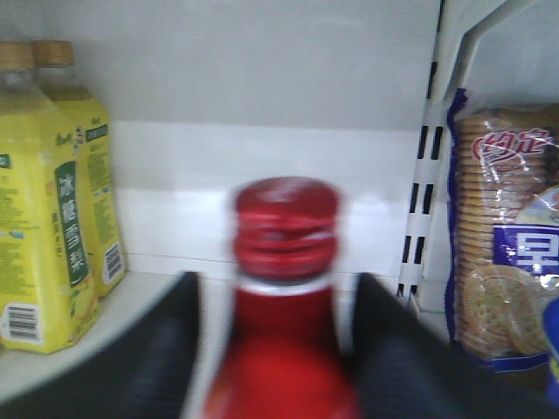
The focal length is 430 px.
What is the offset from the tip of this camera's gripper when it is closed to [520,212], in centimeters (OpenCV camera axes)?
(15.0, -2.1, 15.3)

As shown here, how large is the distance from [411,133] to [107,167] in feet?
0.852

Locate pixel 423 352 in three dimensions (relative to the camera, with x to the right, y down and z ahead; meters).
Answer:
(0.026, 0.028, 0.079)

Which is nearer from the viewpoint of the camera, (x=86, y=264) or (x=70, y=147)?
(x=70, y=147)

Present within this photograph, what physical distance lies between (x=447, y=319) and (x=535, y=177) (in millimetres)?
120

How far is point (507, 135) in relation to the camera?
27.5 cm

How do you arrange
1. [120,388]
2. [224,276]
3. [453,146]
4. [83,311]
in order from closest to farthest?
[120,388] < [453,146] < [83,311] < [224,276]

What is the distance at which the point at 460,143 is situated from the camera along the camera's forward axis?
29.3 cm

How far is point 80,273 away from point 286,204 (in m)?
0.287

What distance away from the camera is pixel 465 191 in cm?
29.1

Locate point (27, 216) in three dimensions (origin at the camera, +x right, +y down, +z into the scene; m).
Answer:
(-0.165, 0.012, 0.283)

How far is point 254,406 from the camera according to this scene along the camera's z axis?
10.3cm

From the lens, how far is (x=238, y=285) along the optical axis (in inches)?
4.00

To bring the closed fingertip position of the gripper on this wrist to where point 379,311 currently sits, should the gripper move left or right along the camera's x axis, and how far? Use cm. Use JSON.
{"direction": "right", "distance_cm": 2.3}

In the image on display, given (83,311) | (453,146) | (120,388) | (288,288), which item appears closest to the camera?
(120,388)

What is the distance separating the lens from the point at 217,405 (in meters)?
0.103

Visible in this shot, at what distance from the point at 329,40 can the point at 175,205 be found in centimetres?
20.1

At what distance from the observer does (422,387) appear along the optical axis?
76mm

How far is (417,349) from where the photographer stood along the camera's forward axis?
0.081 meters

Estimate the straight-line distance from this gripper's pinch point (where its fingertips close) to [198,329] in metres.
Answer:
0.024

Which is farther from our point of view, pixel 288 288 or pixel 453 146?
pixel 453 146

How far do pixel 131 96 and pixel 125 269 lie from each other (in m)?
0.169

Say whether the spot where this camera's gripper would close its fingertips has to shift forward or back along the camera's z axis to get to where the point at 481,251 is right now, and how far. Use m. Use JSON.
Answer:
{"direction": "forward", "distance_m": 0.169}

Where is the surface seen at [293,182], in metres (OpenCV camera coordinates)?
(0.003, -0.004, 0.104)

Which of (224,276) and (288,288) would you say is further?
(224,276)

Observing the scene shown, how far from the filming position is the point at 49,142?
0.282m

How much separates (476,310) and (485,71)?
0.166 m
